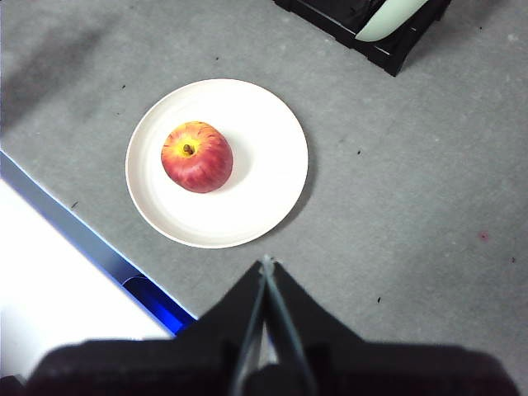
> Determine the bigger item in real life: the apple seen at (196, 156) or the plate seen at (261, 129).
the plate
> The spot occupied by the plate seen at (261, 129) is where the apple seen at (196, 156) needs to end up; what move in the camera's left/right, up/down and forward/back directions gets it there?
right: 0.062 m, up: 0.039 m and forward: 0.072 m
